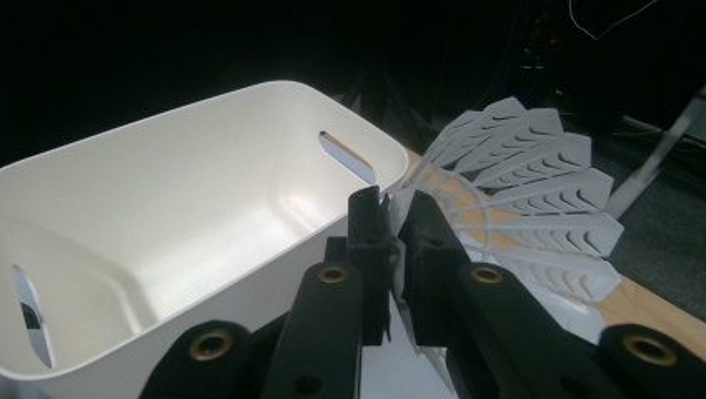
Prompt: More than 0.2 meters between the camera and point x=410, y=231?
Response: nope

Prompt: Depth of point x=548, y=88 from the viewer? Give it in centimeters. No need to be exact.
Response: 184 centimeters.

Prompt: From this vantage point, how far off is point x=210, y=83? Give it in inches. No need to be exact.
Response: I'd say 47 inches.

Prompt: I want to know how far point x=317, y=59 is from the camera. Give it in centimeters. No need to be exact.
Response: 142 centimeters, roughly.

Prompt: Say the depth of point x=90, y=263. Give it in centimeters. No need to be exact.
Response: Close to 32 centimeters.

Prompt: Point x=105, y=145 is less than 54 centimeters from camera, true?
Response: yep

